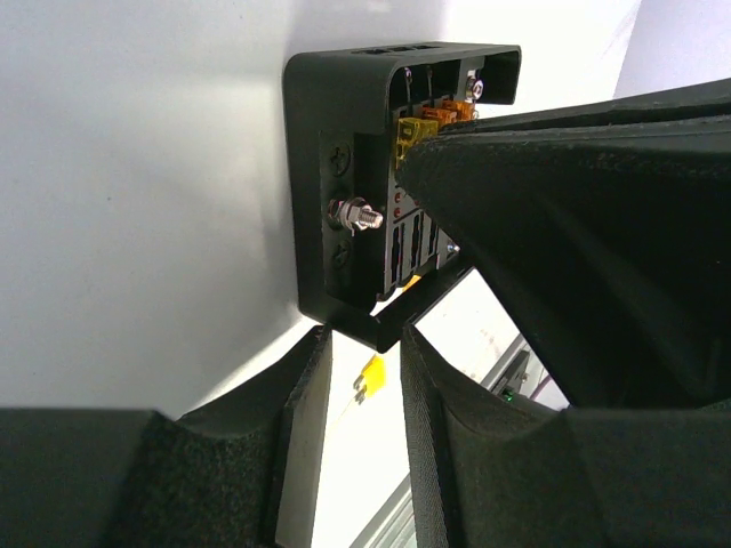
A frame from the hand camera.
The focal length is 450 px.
For the fingers to line up with the yellow fuse at (412, 130), the hand should shift two centimetres to the right.
The picture puts the yellow fuse at (412, 130) at a depth of twelve centimetres.
